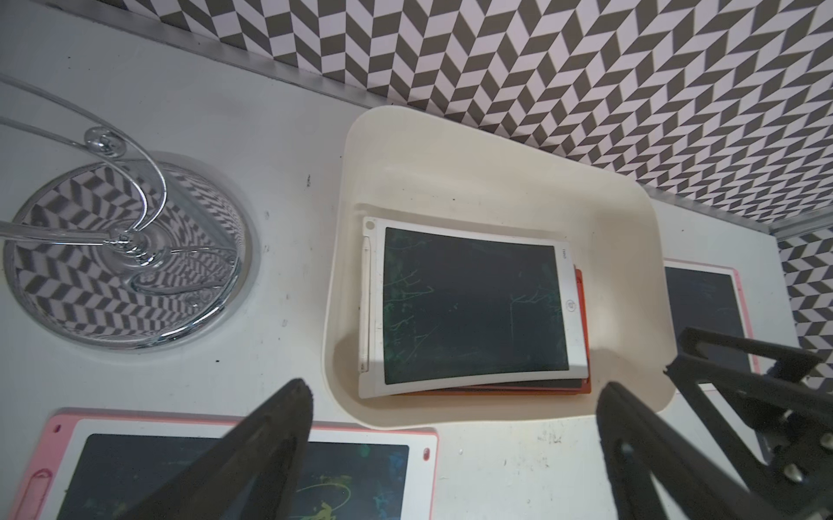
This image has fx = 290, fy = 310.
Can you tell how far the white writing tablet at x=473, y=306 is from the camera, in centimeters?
About 32.5 centimeters from the camera.

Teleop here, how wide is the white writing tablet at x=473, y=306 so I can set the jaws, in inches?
Around 6.9 inches across.

